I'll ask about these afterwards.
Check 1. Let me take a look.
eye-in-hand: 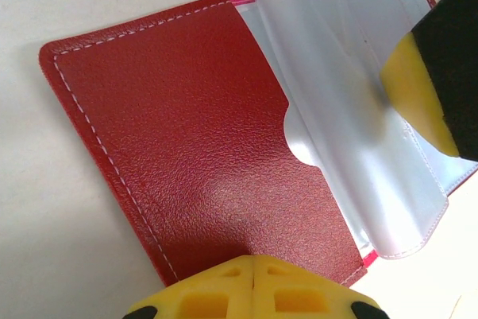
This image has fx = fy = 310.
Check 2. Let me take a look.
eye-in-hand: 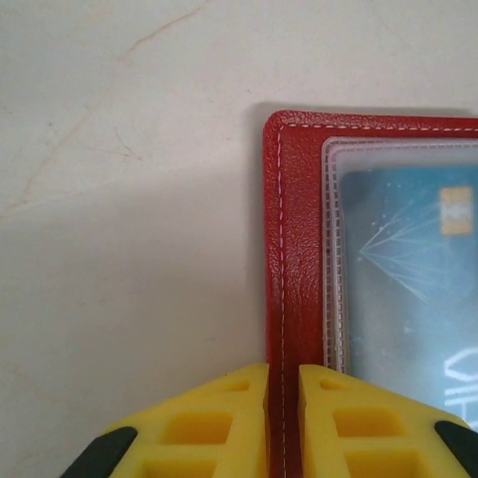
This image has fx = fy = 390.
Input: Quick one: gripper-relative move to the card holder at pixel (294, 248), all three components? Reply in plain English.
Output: Approximately 0.2 cm right, 3.1 cm up and 1.1 cm forward.
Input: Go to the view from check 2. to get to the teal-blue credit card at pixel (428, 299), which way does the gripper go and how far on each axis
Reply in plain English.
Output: Head 3.6 cm right, 1.6 cm up and 1.2 cm forward.
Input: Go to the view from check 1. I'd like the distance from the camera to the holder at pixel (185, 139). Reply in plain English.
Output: Roughly 9.1 cm from the viewpoint.
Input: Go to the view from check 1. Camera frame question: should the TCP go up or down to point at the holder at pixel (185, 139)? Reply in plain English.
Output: That's a move up.
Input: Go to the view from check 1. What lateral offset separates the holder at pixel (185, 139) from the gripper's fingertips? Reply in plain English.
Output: That's 2.0 cm left.
